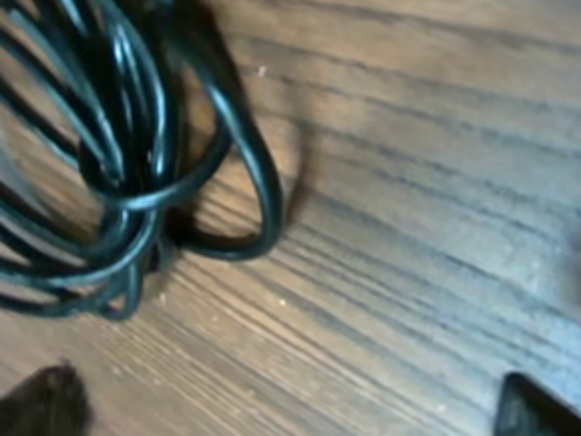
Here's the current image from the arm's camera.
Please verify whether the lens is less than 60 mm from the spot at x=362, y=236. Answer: No.
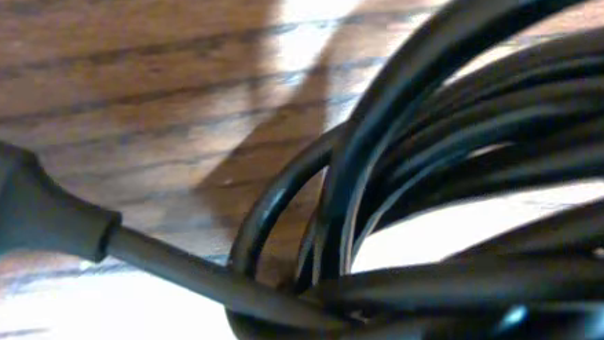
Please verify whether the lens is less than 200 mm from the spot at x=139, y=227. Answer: Yes.
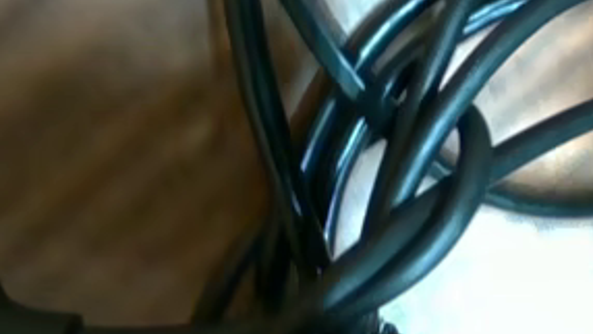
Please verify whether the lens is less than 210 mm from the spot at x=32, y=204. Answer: Yes.
